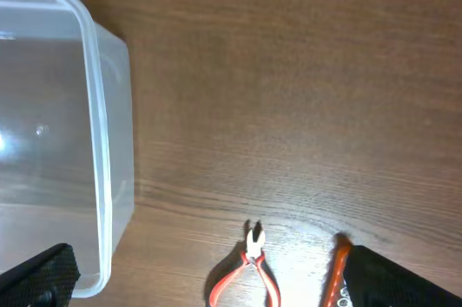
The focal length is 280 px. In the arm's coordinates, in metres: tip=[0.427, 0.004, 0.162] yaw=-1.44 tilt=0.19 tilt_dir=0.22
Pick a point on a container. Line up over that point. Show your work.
Container: pixel (33, 129)
Going straight down, the gripper lands at: (212, 148)
Offset right in the picture ≈ -0.166 m
Offset up in the picture ≈ 0.017 m
Picture right, in the arm's axes = (cos(yaw), sin(yaw)) = (cos(-1.44), sin(-1.44)) = (0.130, -0.991)
Picture up, in the arm's axes = (-sin(yaw), cos(yaw)) = (0.991, 0.130)
Move = offset right · picture right + offset up · picture up = -0.166 · (0.130, -0.991) + 0.017 · (0.991, 0.130) = (-0.005, 0.167) m
Goal = tip + move = (0.427, 0.004) + (-0.005, 0.167) = (0.422, 0.171) m
Distance to move = √((-0.005)² + 0.167²) = 0.167 m
Lined up to begin with (within 0.02 m)? 0.167 ≥ 0.02, so no
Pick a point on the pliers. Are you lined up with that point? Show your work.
Pliers: pixel (251, 256)
Going straight down, the gripper lands at: (212, 148)
Offset right in the picture ≈ 0.039 m
Offset up in the picture ≈ -0.108 m
Picture right, in the arm's axes = (cos(yaw), sin(yaw)) = (cos(-1.44), sin(-1.44)) = (0.130, -0.991)
Picture up, in the arm's axes = (-sin(yaw), cos(yaw)) = (0.991, 0.130)
Move = offset right · picture right + offset up · picture up = 0.039 · (0.130, -0.991) + (-0.108) · (0.991, 0.130) = (-0.102, -0.053) m
Goal = tip + move = (0.427, 0.004) + (-0.102, -0.053) = (0.325, -0.049) m
Distance to move = √((-0.102)² + (-0.053)²) = 0.115 m
Lined up (within 0.02 m)? 0.115 ≥ 0.02, so no
